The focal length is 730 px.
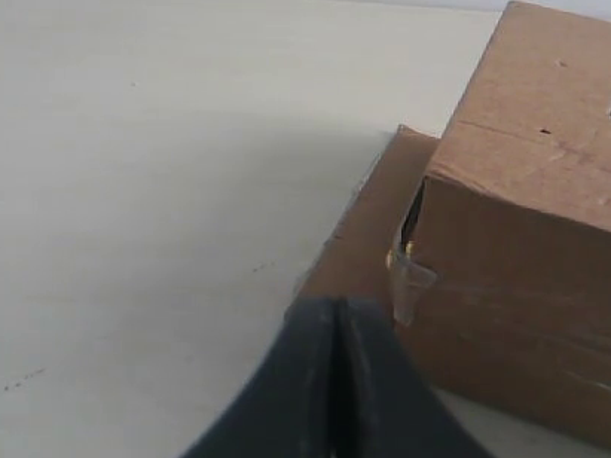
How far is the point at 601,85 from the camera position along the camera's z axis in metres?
0.333

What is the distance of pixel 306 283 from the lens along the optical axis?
0.367 metres

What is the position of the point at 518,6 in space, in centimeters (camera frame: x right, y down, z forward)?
(11.9, -12.4, 39.8)

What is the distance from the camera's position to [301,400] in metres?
0.086

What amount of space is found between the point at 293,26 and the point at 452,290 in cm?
36.7

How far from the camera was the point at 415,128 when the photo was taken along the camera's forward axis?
48.7cm

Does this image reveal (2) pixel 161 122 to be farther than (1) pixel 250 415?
Yes

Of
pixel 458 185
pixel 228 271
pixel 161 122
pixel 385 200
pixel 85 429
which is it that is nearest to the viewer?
pixel 458 185

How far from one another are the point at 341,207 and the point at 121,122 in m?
0.158

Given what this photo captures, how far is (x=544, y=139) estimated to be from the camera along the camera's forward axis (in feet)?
0.972

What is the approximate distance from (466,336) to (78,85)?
1.081ft

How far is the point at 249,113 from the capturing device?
48.9cm

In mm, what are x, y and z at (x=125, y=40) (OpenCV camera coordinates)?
(-138, -144, 557)

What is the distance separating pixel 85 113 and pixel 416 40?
0.273m

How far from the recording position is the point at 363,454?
0.252 feet

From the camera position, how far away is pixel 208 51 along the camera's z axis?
1.814 ft

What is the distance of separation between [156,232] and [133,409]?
10.8 centimetres

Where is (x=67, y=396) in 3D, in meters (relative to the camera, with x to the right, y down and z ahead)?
(-0.097, 0.068, 0.315)

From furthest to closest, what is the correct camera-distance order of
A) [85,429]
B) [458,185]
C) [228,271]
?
[228,271]
[85,429]
[458,185]

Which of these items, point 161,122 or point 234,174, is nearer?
point 234,174

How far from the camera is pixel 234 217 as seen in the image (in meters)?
0.407

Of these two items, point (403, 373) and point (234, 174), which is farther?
point (234, 174)

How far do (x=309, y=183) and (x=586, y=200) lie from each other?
196 millimetres
